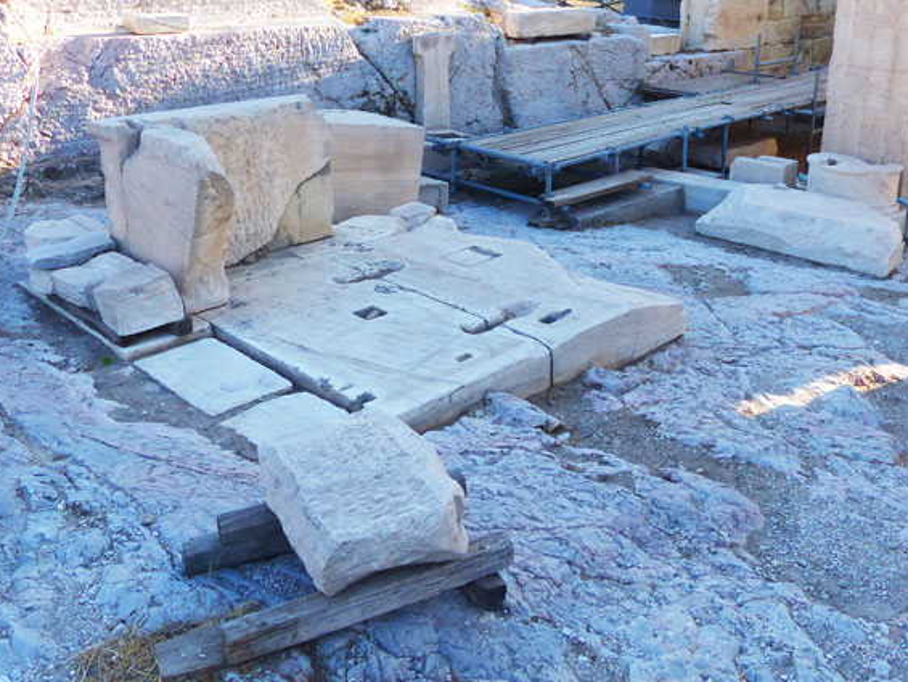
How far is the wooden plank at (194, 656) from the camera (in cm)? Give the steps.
Edge pixels: (155, 660), (223, 643)
Actual span: about 17.1 cm
Apparent span = sqrt((223 - 155)^2 + (660 - 643)^2) = 70 px
Focal length: about 970 px
Depth = focal length * actual span / apparent span = 970 * 17.1 / 70 = 237.0 cm
